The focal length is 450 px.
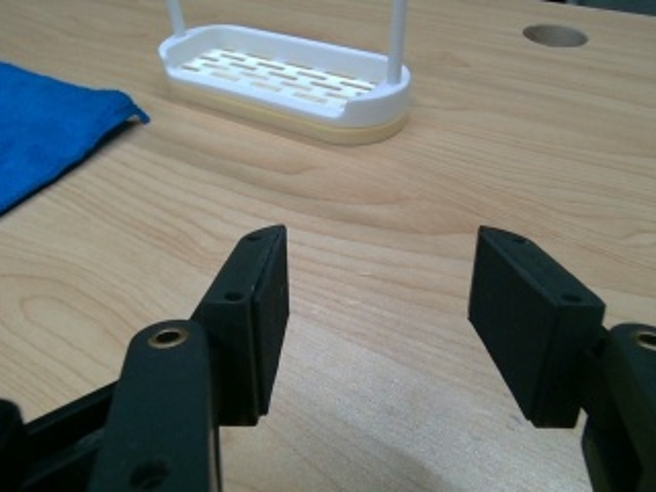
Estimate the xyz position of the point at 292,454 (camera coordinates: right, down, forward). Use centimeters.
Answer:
(-1.0, 6.0, 12.9)

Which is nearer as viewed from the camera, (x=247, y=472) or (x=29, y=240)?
(x=247, y=472)

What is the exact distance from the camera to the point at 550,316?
0.071 metres

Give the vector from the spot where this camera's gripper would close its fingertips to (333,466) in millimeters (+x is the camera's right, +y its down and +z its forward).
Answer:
(-11, 56, 14)

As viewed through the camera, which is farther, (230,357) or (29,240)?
(29,240)

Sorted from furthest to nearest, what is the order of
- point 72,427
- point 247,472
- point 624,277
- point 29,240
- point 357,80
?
point 357,80 > point 29,240 > point 624,277 > point 247,472 > point 72,427

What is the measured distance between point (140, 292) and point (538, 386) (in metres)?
0.148

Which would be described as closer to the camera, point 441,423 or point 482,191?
point 441,423

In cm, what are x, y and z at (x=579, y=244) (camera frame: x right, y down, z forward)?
(10.7, 0.0, 18.5)

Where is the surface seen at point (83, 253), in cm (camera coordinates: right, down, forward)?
(-10.4, 0.3, 19.2)

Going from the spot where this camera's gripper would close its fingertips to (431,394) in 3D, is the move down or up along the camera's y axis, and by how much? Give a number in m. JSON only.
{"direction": "down", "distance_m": 0.041}

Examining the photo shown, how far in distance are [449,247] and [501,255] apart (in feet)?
0.330

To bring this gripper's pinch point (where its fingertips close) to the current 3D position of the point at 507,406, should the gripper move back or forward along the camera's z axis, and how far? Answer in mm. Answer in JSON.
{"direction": "forward", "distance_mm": 25}

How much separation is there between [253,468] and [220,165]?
0.155 metres

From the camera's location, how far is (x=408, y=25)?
0.371 metres

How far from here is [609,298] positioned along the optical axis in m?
0.165

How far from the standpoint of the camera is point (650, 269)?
6.86 inches

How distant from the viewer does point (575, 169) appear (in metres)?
0.223

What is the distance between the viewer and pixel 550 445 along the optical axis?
0.128 metres

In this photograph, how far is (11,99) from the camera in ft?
0.941

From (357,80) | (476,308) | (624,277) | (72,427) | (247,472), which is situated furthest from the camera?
(357,80)

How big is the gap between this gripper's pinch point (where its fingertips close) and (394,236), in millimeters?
82

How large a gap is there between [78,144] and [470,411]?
9.24 inches

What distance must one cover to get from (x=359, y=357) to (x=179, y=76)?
8.45 inches

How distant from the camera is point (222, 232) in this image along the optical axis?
0.198 m

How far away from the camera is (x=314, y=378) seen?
0.146 meters

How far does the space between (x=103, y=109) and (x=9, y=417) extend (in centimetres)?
24.2
